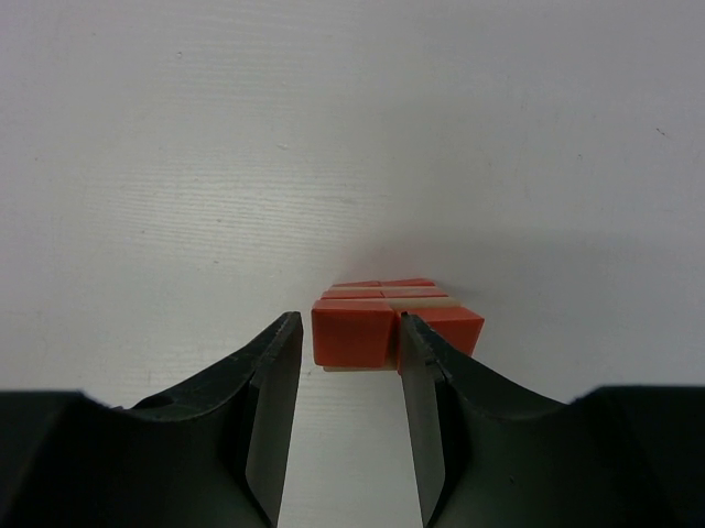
What's the spacing between the jaw tips and the small red block at (x=350, y=329)? Use a full sentence.
Right now, the small red block at (x=350, y=329) is 13 millimetres from the gripper tips.
